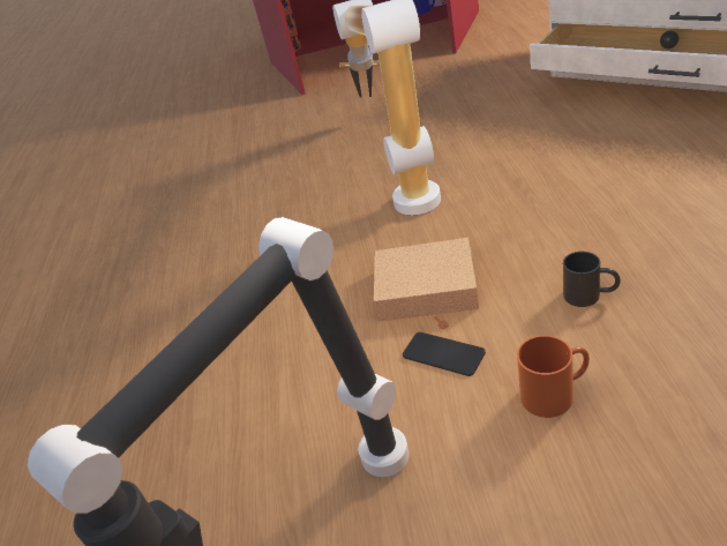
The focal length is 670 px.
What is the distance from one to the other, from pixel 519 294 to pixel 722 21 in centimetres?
97.2

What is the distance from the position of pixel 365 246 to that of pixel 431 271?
0.259 metres

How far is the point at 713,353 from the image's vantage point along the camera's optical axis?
3.767ft

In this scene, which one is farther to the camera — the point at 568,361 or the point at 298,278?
the point at 568,361

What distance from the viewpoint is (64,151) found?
7.871 ft

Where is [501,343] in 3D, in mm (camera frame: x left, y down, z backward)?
(-260, 132, -1264)

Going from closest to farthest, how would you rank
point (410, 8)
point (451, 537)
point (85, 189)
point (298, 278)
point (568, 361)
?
point (298, 278), point (451, 537), point (568, 361), point (410, 8), point (85, 189)

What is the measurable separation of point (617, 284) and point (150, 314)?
3.325ft

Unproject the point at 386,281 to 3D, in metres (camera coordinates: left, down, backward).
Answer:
(-0.047, 0.017, -1.384)

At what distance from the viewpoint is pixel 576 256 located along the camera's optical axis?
4.266ft

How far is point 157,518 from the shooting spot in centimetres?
73.0

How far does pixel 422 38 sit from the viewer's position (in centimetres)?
256.8

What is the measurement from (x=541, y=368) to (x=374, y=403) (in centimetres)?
34.6

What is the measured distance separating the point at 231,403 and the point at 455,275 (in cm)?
50.5

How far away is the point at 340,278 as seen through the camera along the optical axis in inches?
59.57

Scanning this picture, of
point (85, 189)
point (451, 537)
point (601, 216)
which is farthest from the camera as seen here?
point (85, 189)

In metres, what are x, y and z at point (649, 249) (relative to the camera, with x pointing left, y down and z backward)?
(-0.589, -0.048, -1.385)

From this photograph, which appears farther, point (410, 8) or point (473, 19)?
point (473, 19)

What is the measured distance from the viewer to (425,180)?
1629mm

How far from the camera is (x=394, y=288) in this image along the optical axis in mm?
1362

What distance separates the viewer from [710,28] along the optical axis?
173.2 cm

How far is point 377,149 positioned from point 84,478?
146.8 cm

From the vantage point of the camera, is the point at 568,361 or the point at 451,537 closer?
the point at 451,537
